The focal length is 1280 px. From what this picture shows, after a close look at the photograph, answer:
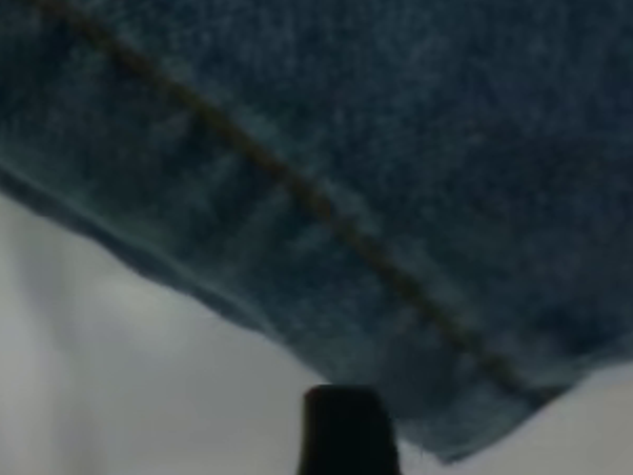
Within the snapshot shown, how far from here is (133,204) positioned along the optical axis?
116 mm

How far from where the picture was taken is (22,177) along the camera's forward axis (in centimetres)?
11.2

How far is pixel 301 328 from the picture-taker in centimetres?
13.2

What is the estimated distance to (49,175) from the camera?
0.366 ft

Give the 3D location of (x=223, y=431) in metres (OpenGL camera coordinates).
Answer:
(-0.012, -0.025, -0.164)

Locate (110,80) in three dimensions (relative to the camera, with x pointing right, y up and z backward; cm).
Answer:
(-1.7, 1.3, -10.5)

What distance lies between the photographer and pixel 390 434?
0.12 metres

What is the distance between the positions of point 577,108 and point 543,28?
1.0cm

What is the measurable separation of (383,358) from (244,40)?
0.144 feet

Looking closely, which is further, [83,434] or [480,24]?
[83,434]

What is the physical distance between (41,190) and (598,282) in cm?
5.6

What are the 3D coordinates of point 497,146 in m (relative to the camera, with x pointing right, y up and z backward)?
(0.016, 0.008, -0.118)

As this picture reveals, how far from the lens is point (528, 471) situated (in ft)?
0.58

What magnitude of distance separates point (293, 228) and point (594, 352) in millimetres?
38

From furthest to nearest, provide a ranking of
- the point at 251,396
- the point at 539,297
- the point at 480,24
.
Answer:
1. the point at 251,396
2. the point at 539,297
3. the point at 480,24

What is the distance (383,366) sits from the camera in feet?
0.45

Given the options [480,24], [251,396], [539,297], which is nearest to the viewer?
[480,24]

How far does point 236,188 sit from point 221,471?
0.07 metres

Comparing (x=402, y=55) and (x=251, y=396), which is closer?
(x=402, y=55)

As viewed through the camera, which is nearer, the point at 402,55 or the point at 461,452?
the point at 402,55

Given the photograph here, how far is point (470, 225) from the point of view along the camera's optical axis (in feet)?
0.41

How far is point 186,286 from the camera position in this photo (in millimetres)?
128
